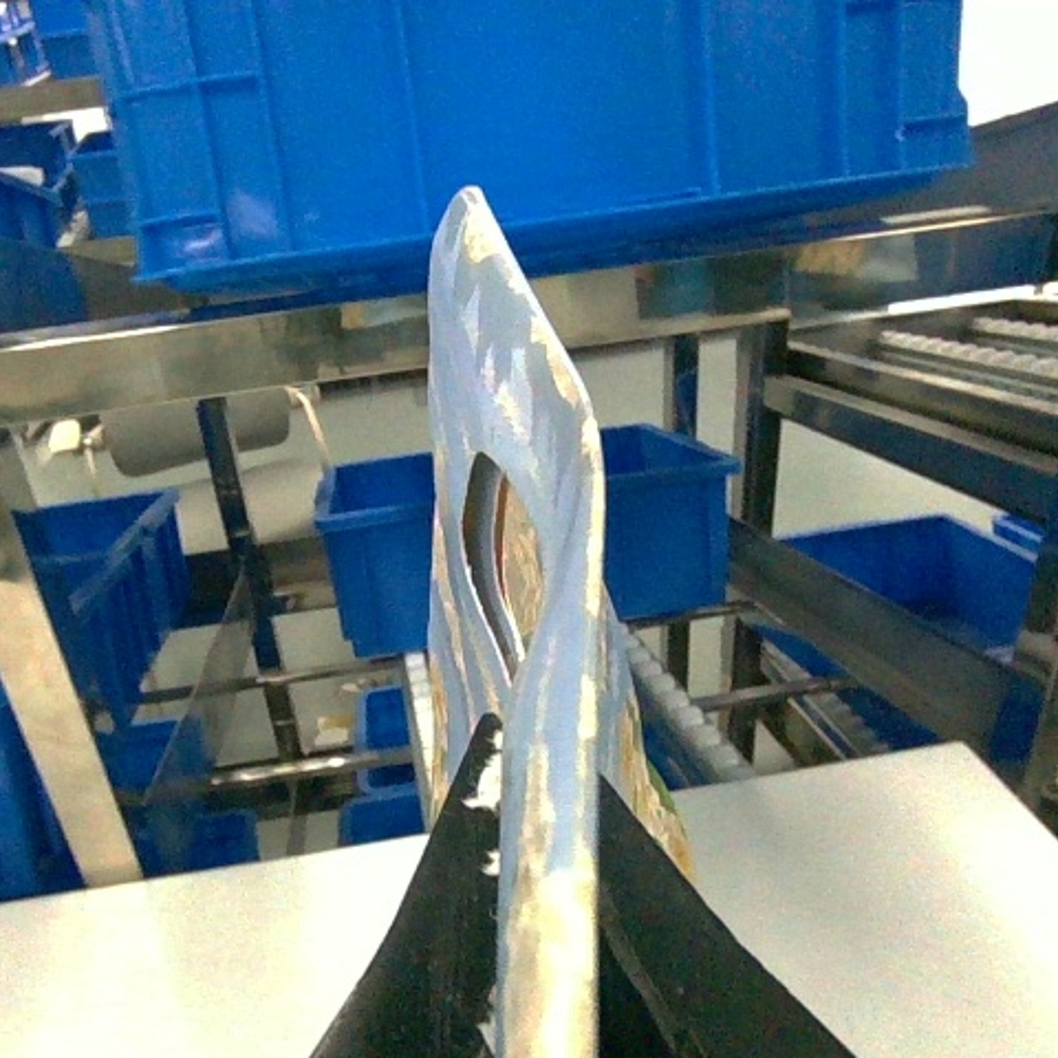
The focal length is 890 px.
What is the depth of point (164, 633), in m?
1.096
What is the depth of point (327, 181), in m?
0.398
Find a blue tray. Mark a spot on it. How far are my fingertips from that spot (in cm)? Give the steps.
Where the fingertips would meet: pixel (515, 749), depth ≈ 10.0 cm
Blue tray: pixel (298, 142), depth ≈ 39.2 cm
Ahead = object depth - fingertip depth = 39.2 - 10.0 = 29.2 cm
Right of the fingertips ≈ -7.1 cm
Down from the fingertips ≈ -20.3 cm
Straight-line distance = √(ahead² + right² + down²) = √(29.2² + (-7.1)² + (-20.3)²) = 36.3 cm
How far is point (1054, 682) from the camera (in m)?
0.611
